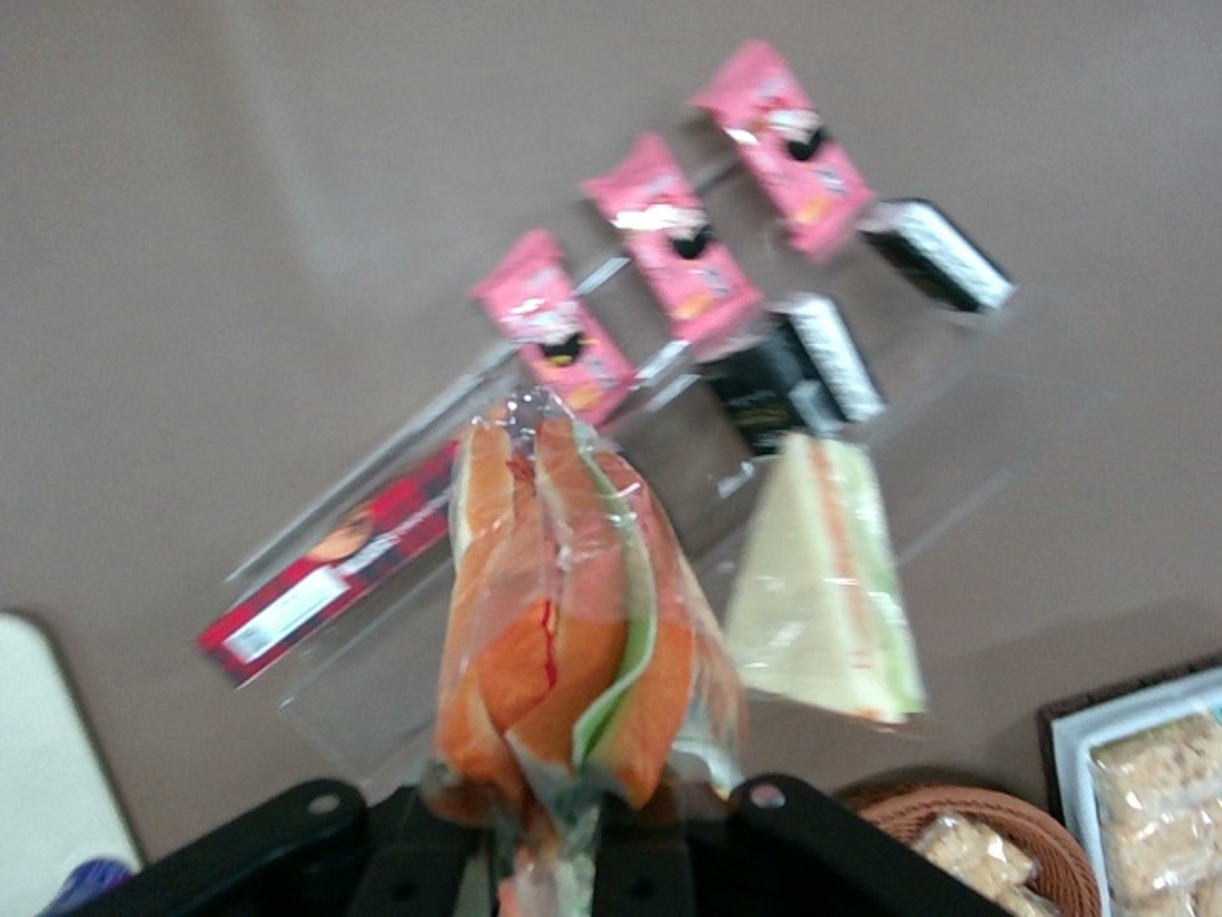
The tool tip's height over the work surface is 16 inches.
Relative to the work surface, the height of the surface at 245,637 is 4 inches.
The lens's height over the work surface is 21 inches.
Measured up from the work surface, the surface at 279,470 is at 0 inches.
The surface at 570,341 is 3 inches above the work surface.
